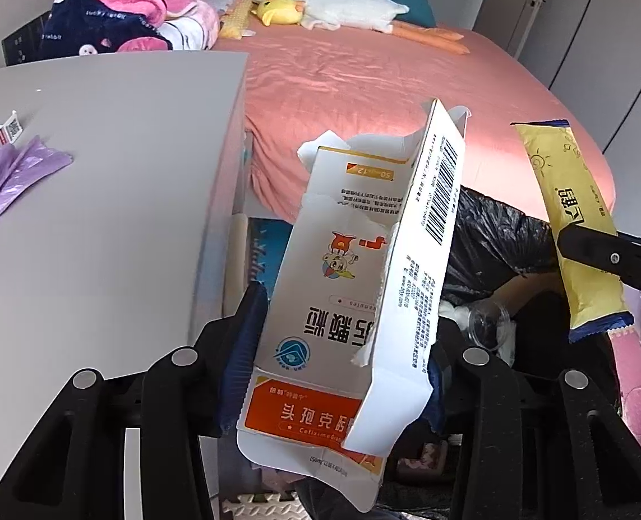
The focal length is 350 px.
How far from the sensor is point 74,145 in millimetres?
251

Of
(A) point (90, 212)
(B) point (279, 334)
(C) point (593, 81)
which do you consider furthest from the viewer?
(C) point (593, 81)

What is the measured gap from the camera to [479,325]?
0.529 metres

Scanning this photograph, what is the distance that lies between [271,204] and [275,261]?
205 mm

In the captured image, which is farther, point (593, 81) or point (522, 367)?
point (593, 81)

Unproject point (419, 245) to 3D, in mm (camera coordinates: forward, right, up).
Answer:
(91, 26, 4)

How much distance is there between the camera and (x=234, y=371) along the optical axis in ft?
0.267

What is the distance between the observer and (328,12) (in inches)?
49.69

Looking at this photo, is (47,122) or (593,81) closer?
(47,122)

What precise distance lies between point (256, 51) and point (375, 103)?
1.544 feet

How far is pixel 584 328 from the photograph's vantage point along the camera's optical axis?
14.0 centimetres

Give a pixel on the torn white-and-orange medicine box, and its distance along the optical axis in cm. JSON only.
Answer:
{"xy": [359, 282], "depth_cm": 10.3}

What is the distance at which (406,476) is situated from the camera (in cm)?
37.2

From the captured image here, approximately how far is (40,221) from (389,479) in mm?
455

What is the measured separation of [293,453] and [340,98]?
967mm

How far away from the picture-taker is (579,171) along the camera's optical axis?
0.522ft

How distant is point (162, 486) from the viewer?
1.76 inches

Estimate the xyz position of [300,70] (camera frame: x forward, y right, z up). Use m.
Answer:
(0.979, -0.069, 0.596)

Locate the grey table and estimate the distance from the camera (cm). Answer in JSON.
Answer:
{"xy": [105, 170], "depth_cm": 24.1}
